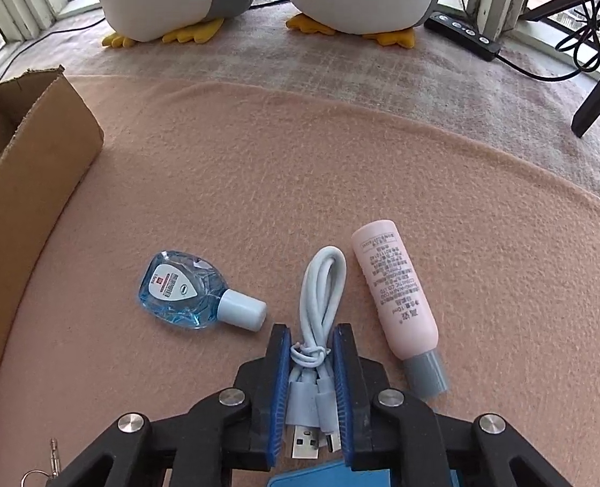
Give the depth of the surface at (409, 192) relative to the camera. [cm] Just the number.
15.6
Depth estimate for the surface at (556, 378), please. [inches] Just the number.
4.3
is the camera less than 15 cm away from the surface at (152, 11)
No
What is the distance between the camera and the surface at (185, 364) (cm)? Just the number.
13.0
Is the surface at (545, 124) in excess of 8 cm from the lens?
Yes
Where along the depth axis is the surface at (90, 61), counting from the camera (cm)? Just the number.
26.5
